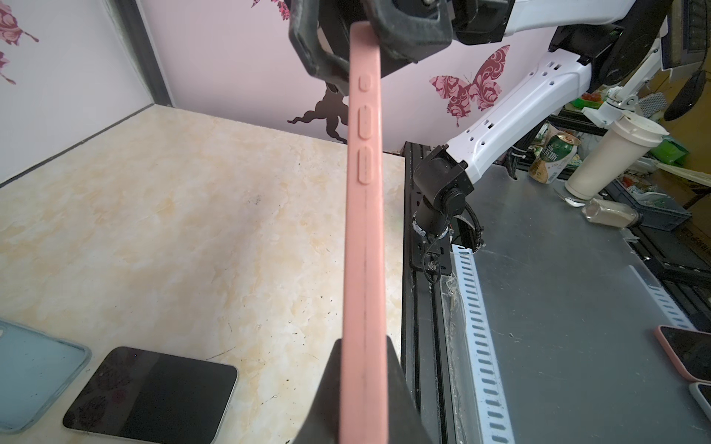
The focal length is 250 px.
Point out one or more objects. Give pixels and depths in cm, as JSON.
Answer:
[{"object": "pink case", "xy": [363, 231], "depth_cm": 6.6}]

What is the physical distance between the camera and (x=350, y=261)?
0.209ft

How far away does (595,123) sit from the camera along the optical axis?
97.6 centimetres

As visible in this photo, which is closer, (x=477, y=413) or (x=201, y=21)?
(x=477, y=413)

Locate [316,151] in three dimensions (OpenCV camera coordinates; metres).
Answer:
(-0.110, -0.141, 0.628)

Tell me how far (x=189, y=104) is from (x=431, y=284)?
0.830 m

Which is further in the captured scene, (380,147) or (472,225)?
(472,225)

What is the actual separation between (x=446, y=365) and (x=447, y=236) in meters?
0.211

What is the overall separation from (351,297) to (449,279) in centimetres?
39.3

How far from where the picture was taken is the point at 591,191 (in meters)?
0.618

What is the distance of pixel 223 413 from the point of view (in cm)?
26.2

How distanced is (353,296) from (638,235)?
809mm

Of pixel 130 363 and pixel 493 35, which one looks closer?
pixel 493 35

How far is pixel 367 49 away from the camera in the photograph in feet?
0.280

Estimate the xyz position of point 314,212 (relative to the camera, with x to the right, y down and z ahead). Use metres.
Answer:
(-0.086, 0.002, 0.482)

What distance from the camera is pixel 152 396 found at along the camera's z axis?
0.264 metres

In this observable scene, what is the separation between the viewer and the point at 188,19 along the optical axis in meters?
0.606

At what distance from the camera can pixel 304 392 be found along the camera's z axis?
0.288 meters
